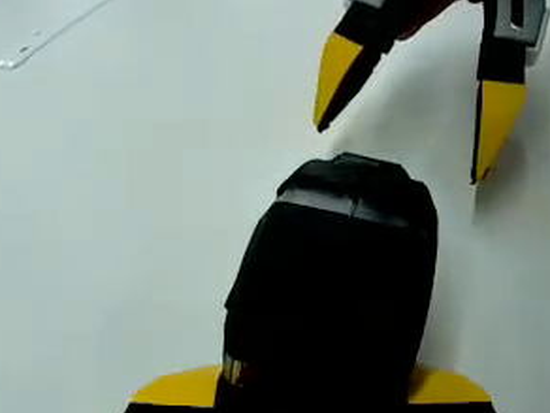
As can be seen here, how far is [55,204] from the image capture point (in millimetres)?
214

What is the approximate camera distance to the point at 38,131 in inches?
10.41

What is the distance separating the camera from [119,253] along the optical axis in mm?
189

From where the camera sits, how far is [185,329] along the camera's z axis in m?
0.16

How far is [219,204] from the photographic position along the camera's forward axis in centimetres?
20.3

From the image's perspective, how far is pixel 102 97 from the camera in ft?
0.92

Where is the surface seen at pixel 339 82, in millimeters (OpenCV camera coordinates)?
(32, -63, 193)

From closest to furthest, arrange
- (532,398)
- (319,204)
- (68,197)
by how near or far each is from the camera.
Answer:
(319,204), (532,398), (68,197)

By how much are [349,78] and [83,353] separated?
18.3 centimetres

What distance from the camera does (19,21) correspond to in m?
0.45

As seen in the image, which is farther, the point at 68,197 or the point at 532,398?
the point at 68,197

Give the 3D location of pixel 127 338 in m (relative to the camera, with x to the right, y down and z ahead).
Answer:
(-0.065, 0.057, 0.160)

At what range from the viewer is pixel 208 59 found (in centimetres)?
29.8

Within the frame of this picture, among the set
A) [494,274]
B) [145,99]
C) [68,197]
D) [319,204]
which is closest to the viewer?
[319,204]

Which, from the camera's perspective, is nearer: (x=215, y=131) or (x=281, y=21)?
(x=215, y=131)

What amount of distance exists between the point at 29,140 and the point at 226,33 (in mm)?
188

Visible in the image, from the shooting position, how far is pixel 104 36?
0.36 meters

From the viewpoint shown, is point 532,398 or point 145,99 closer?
point 532,398

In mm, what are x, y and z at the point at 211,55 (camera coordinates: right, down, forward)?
(-53, -119, 303)

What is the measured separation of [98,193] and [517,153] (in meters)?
0.25

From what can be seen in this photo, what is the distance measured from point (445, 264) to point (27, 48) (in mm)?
474

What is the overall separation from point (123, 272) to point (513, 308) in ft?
0.59

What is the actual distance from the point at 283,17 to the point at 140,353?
30.2 cm
